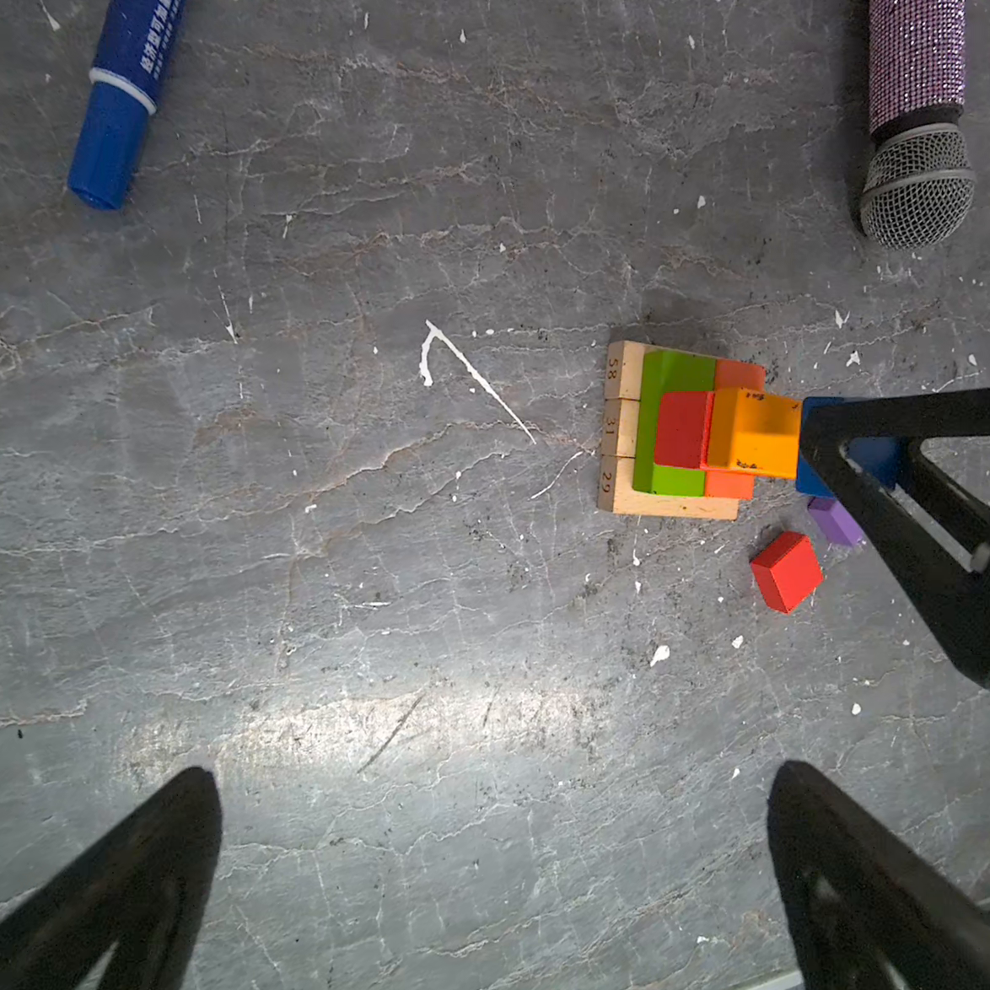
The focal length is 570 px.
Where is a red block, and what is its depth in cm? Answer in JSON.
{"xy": [787, 571], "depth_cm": 30.6}
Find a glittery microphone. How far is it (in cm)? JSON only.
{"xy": [922, 180], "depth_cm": 28.3}
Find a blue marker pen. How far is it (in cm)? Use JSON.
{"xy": [112, 156], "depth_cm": 18.3}
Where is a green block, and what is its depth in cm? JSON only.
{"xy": [675, 370], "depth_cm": 25.2}
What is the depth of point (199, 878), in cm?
8.9
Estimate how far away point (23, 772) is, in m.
0.200
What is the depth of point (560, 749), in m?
0.279
